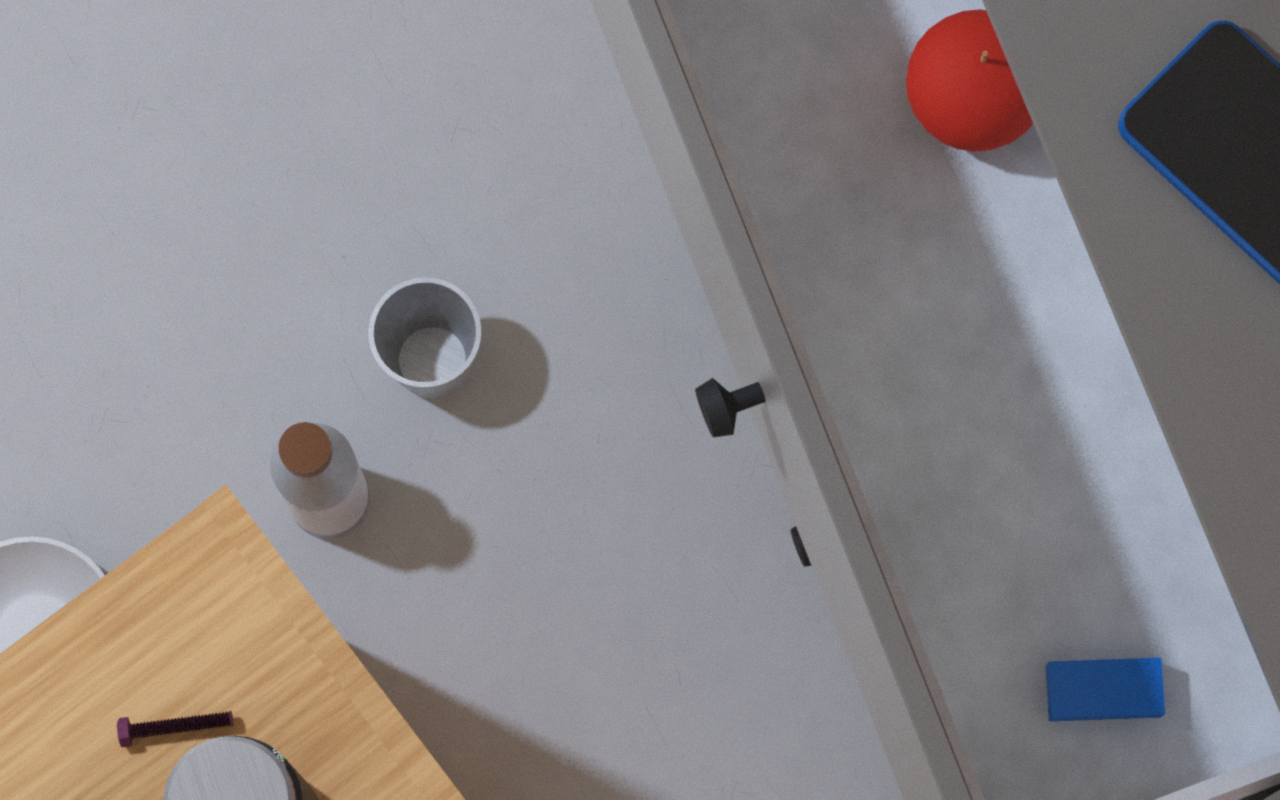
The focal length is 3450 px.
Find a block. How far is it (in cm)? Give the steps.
Pixel: (1105, 689)
Opposite edges: (1047, 691), (1162, 687)
Span in the image = √((1162 − 1047)² + (691 − 687)²) = 115 px
Actual span ≈ 5.3 cm
Distance = focal length × actual span / span in the image = 3450 × 5.3 / 115 = 159.0 cm
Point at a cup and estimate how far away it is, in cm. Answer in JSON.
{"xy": [425, 336], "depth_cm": 215.0}
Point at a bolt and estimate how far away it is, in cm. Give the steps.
Pixel: (170, 726)
Opposite edges: (117, 733), (232, 718)
Span in the image = √((232 − 117)² + (733 − 718)²) = 116 px
Actual span ≈ 5.5 cm
Distance = focal length × actual span / span in the image = 3450 × 5.5 / 116 = 163.6 cm
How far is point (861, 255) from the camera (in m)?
1.66
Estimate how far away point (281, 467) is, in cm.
200.3
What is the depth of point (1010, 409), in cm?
163.9
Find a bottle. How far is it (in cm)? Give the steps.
Pixel: (320, 480)
Opposite edges: (282, 498), (357, 461)
Span in the image = √((357 − 282)² + (498 − 461)²) = 84 px
Actual span ≈ 4.9 cm
Distance = focal length × actual span / span in the image = 3450 × 4.9 / 84 = 201.2 cm
